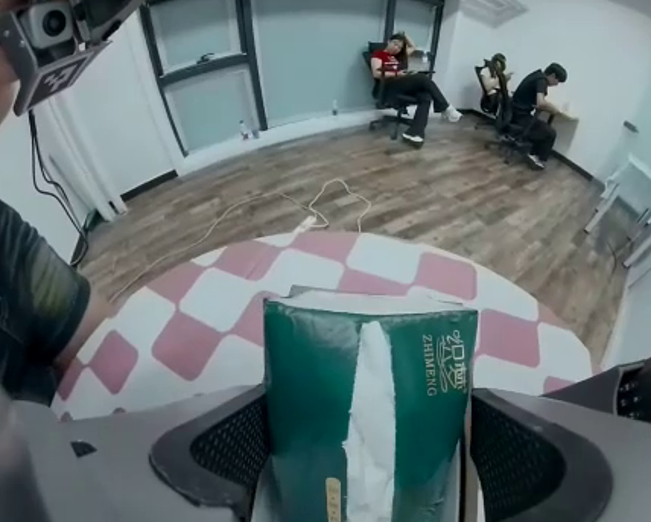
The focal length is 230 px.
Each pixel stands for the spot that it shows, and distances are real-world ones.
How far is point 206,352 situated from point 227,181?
2012 millimetres

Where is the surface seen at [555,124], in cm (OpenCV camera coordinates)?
(319.1, -209.9, 205.6)

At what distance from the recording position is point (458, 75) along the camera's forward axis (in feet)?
8.39

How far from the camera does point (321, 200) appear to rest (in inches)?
66.53

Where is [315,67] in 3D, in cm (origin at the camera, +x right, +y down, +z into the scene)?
(-18.5, -211.9, 216.5)

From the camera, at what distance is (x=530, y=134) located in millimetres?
1867

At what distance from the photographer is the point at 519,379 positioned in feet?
0.62

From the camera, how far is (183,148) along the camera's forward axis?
2120 mm

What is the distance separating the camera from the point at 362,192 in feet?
5.64

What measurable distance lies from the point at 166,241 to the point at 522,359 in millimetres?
1970

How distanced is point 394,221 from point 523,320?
1324mm

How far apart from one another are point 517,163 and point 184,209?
3.47m

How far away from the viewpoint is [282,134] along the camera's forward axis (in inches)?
93.71

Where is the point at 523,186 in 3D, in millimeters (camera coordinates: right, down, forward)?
(1961, -804, 1756)

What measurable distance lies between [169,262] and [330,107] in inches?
94.89

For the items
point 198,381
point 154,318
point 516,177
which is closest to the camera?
point 198,381

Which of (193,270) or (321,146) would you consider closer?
(193,270)

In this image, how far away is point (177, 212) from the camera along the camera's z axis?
176.9 centimetres

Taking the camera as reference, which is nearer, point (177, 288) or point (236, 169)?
point (177, 288)

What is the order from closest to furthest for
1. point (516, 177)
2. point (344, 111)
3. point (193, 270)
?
point (193, 270)
point (516, 177)
point (344, 111)

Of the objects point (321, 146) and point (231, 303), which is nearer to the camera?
point (231, 303)

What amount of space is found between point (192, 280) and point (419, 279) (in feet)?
1.12

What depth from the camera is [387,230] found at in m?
1.45
